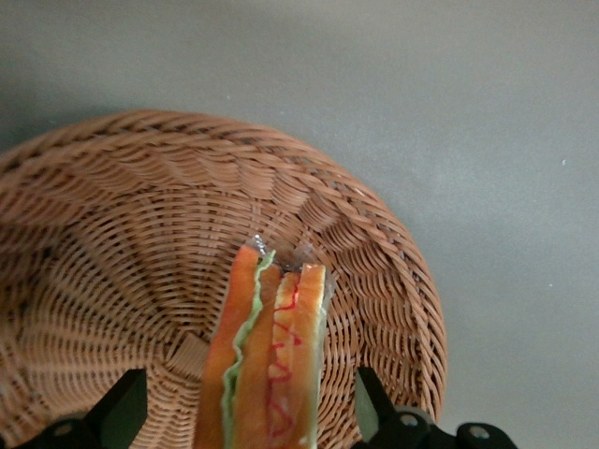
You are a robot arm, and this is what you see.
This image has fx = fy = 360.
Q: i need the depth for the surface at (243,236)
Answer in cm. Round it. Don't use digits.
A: twenty-two centimetres
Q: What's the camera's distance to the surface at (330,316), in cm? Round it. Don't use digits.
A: twenty-three centimetres
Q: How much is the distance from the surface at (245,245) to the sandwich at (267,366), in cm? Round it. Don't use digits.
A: seven centimetres
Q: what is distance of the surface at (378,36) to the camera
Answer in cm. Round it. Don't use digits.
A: twenty-two centimetres
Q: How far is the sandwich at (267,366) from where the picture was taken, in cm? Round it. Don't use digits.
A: fifteen centimetres
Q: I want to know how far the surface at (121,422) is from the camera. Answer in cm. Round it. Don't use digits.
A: twelve centimetres
